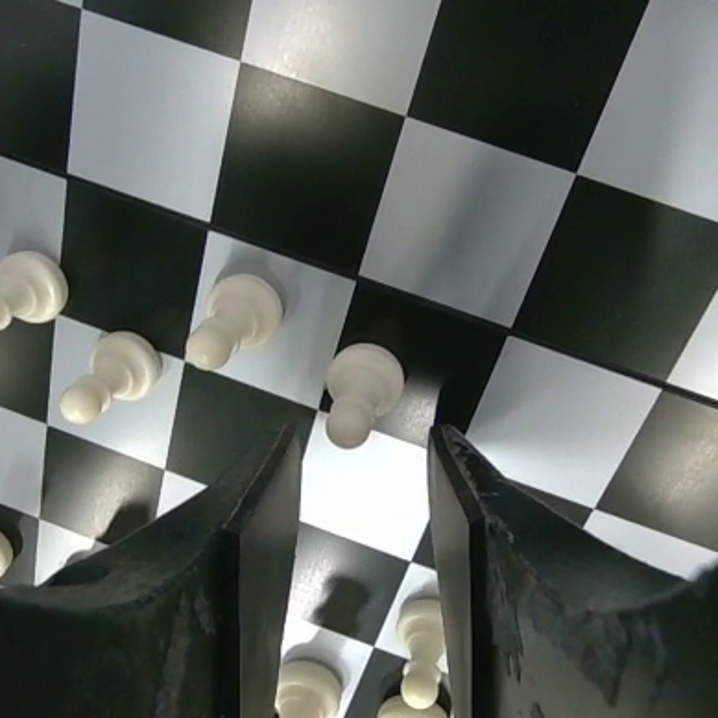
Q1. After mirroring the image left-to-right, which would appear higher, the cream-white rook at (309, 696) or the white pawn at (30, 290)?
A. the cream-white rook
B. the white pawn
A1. B

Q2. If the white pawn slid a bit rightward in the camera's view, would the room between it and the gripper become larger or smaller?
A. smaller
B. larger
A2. A

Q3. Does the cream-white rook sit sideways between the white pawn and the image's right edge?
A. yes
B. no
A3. A

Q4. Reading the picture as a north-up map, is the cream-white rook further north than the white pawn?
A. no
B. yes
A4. A

